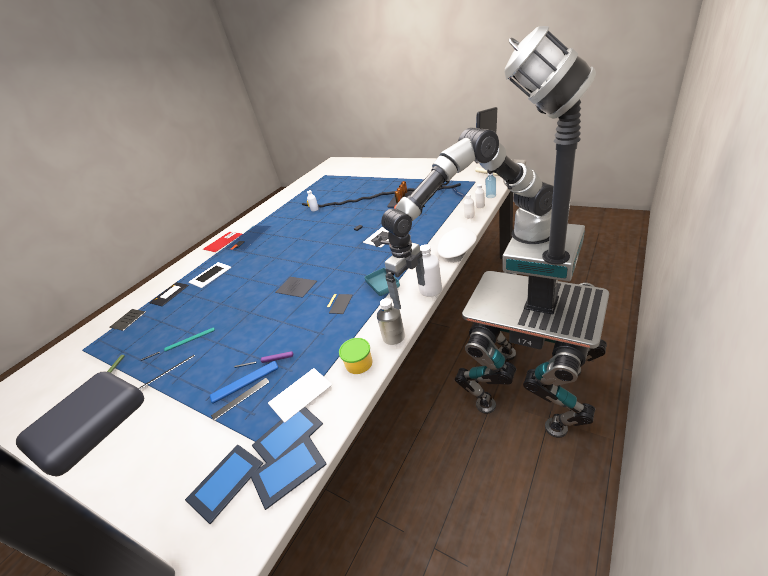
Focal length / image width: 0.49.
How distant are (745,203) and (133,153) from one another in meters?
4.246

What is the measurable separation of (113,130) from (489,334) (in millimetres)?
3642

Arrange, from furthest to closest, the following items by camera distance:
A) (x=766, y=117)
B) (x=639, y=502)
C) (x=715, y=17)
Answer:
(x=715, y=17)
(x=639, y=502)
(x=766, y=117)

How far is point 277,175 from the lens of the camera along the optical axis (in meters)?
5.070

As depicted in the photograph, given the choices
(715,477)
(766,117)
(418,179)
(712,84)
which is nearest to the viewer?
(715,477)

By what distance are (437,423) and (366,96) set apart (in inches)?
123.01

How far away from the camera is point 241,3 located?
150.66 inches

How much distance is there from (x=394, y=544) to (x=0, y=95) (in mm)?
3850

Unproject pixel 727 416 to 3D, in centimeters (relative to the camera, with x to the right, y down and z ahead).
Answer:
(50.7, 19.0, 57.9)

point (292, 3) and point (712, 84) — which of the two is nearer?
point (712, 84)

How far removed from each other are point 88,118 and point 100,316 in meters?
2.187

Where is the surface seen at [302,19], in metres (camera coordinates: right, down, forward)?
(-0.753, -2.481, 3.620)

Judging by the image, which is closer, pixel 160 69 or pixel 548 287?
pixel 548 287

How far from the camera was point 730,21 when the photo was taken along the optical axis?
123.4 centimetres

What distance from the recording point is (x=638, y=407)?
153.7 centimetres

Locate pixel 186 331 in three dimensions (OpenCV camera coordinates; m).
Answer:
(-0.899, 0.198, 1.783)

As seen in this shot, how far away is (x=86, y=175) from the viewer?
3297mm

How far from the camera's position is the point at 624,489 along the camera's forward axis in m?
1.465

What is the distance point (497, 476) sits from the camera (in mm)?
1753

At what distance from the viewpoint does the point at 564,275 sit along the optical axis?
137.2cm

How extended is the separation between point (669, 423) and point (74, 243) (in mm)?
4121

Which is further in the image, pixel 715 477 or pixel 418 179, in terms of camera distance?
pixel 418 179

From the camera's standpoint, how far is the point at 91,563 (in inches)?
31.19
